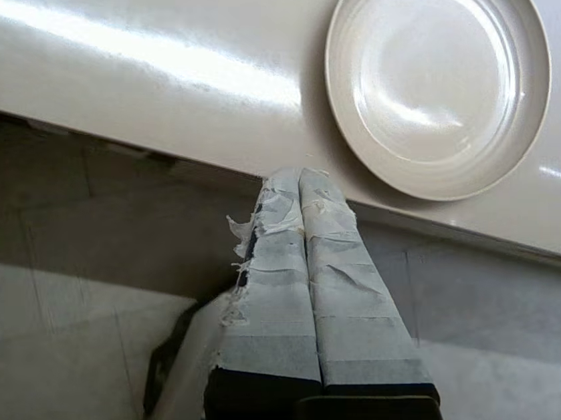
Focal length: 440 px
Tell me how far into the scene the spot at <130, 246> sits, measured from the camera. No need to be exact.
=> around 46 inches
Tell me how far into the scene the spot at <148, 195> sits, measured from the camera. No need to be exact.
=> around 46 inches
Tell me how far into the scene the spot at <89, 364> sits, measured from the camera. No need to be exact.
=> around 46 inches
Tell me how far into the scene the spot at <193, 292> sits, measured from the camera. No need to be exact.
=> around 48 inches
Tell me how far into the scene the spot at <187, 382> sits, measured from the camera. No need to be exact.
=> around 39 inches
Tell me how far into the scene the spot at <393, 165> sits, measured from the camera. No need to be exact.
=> around 14 inches
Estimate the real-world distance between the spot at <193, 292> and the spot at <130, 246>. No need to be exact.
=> around 9 inches
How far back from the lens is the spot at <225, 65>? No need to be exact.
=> around 12 inches
